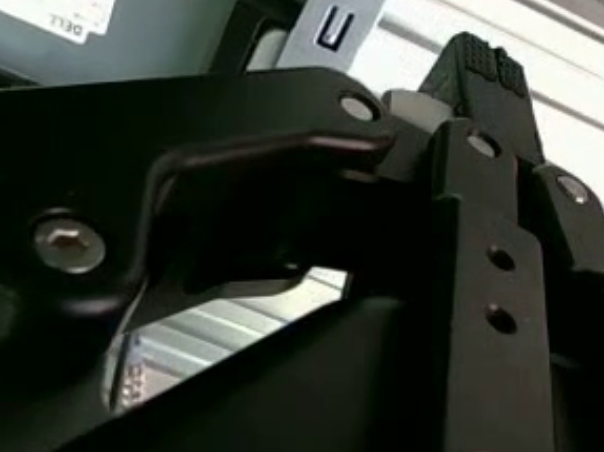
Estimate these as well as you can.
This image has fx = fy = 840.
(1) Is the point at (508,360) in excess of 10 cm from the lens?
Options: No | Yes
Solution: No
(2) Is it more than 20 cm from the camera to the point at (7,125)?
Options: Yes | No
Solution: No
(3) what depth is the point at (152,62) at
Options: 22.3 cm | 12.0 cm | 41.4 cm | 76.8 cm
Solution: 22.3 cm
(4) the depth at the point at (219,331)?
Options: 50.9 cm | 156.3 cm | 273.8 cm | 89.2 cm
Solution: 50.9 cm
